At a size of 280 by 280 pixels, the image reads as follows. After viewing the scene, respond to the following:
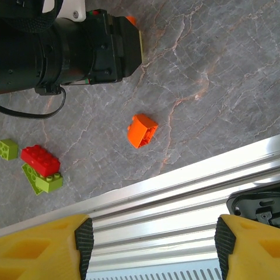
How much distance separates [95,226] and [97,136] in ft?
0.533

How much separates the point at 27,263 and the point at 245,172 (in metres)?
0.254

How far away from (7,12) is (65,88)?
0.807 feet

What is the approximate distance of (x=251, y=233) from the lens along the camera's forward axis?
0.070 m

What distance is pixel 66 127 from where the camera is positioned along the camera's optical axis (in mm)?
388

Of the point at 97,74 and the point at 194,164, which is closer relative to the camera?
the point at 97,74

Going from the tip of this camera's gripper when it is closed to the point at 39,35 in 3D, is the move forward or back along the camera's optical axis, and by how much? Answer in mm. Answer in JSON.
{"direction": "forward", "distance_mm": 70}

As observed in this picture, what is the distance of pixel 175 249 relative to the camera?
0.329m

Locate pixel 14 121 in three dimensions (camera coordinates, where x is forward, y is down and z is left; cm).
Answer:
(45.4, -3.7, 24.4)

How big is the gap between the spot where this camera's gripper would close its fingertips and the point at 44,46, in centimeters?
14.7

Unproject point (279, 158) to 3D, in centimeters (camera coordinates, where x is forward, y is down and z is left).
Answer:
(24.1, 2.1, -15.3)

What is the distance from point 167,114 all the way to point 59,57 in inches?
6.02

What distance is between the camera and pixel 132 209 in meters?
0.357

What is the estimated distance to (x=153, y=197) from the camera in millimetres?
333

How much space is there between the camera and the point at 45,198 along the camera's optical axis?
1.490 feet

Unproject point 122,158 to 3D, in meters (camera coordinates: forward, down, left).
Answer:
(0.343, 0.027, 0.025)

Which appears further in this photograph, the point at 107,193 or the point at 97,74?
the point at 107,193

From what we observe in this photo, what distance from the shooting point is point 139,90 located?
12.09 inches

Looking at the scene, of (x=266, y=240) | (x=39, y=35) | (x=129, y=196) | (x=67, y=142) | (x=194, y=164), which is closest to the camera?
(x=266, y=240)

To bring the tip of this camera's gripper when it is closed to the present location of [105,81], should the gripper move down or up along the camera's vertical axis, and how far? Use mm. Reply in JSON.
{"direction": "up", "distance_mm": 92}

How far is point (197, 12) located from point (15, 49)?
0.646 feet

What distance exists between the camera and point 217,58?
251 mm

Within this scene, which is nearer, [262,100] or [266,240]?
[266,240]

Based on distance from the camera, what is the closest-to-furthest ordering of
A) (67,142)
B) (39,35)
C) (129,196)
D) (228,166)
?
(39,35) < (228,166) < (129,196) < (67,142)

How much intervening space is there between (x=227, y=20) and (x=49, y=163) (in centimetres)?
34.0

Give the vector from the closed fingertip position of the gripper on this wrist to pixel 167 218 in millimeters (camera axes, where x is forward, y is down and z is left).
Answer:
(234, 80, -34)

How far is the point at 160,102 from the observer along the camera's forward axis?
0.970 ft
